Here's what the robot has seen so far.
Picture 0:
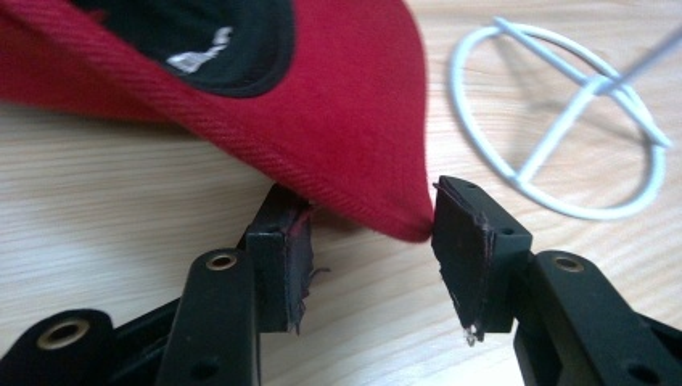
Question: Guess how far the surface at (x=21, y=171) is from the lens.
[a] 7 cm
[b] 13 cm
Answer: [b]

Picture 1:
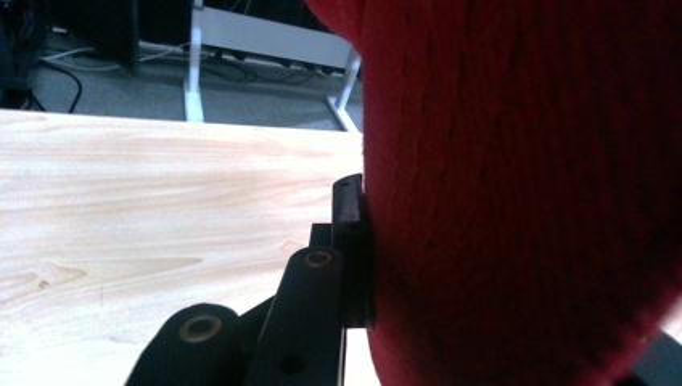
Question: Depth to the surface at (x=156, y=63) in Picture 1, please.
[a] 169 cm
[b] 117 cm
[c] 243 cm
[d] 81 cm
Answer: [a]

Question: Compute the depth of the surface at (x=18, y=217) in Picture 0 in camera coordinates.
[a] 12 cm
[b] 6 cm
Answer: [a]

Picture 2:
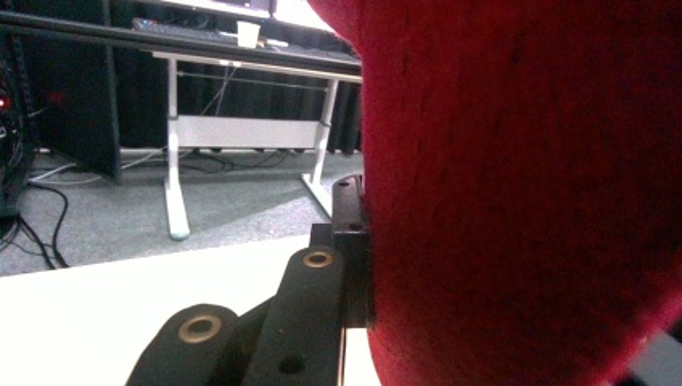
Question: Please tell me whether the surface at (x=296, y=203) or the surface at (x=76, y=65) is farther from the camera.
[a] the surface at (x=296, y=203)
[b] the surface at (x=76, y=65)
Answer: [a]

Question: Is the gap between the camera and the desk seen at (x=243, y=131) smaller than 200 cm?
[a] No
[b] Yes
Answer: [b]

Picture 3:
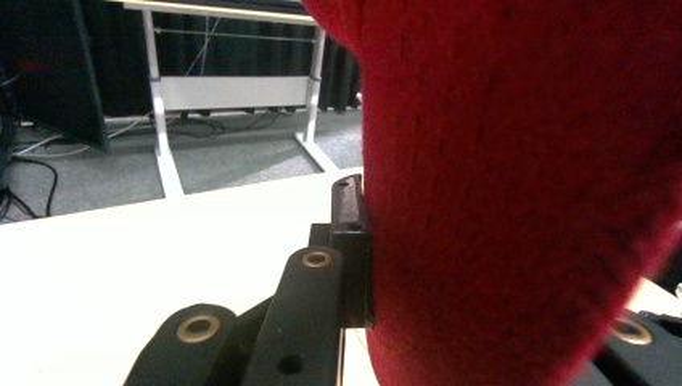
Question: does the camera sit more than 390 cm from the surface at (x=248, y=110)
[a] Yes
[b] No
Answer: [b]

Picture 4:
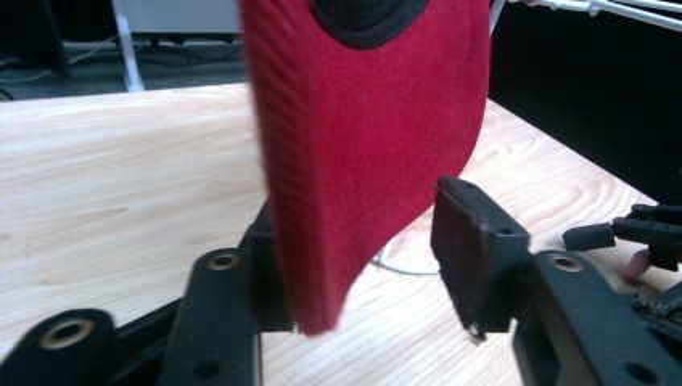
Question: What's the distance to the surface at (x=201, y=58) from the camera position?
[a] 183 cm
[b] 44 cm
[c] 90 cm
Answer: [a]

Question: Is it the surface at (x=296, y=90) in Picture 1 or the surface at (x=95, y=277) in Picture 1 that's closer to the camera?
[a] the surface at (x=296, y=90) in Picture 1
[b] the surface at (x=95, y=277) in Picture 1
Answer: [b]

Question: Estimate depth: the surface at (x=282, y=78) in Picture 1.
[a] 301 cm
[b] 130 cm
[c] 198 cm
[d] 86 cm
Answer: [c]

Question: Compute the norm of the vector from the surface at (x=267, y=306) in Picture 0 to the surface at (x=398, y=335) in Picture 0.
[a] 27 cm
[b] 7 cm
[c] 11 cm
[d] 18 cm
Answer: [b]

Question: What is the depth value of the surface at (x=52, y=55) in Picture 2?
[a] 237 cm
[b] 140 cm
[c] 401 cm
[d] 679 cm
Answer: [b]

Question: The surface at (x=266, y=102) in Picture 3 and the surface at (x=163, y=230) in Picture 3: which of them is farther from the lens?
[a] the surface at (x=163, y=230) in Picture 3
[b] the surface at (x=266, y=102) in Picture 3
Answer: [b]

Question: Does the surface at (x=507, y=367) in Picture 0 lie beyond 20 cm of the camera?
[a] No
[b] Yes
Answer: [a]

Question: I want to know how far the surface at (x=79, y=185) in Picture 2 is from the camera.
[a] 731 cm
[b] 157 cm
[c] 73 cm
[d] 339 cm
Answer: [b]

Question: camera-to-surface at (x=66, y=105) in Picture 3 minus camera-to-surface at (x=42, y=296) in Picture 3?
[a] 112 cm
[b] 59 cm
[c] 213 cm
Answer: [a]

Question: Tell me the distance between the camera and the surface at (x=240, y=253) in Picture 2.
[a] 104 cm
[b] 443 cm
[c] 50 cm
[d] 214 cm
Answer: [c]

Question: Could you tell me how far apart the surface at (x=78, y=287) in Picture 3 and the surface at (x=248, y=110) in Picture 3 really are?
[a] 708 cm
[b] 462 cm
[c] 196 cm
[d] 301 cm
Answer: [c]

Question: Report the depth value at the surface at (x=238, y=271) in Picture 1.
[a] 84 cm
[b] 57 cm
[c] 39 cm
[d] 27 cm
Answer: [d]

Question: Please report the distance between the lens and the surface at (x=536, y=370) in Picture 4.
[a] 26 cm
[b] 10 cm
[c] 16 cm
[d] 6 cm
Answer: [d]

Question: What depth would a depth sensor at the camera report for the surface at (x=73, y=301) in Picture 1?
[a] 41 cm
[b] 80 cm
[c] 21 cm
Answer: [c]

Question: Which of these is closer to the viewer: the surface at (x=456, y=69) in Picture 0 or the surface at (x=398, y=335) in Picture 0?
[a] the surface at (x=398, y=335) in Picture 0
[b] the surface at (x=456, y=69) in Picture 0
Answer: [a]

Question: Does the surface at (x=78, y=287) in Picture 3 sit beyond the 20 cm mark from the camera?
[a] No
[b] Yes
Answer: [b]

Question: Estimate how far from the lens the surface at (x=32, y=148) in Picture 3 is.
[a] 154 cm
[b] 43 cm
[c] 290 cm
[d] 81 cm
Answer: [a]

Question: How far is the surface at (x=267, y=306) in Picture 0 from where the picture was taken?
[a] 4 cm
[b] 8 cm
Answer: [b]

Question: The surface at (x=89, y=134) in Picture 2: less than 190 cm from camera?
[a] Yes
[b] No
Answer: [a]

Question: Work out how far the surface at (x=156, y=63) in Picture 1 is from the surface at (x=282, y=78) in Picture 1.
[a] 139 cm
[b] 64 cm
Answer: [b]

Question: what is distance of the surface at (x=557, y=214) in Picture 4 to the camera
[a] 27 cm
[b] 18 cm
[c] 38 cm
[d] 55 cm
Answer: [c]

